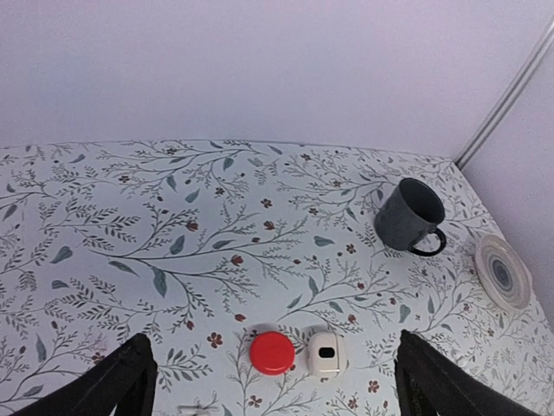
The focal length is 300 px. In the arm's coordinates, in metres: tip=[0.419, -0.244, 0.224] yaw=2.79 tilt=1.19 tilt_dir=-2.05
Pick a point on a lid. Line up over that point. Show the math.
Lid: at (272, 350)
Going straight down, the gripper lands at: (209, 394)
Offset right in the image ≈ 0.059 m
Offset up in the image ≈ 0.050 m
Image right, in the arm's axes = (cos(yaw), sin(yaw)) = (cos(2.79), sin(2.79)) = (-0.939, 0.344)
Image up, in the arm's axes = (-sin(yaw), cos(yaw)) = (-0.344, -0.939)
Move = offset right × image right + offset up × image up = 0.059 × (-0.939, 0.344) + 0.050 × (-0.344, -0.939) = (-0.073, -0.027) m
Goal = tip + move = (0.419, -0.244) + (-0.073, -0.027) = (0.346, -0.271) m
Length of the move = √((-0.073)² + (-0.027)²) = 0.078 m
Lined up already (within 0.02 m)? 0.078 ≥ 0.02, so no
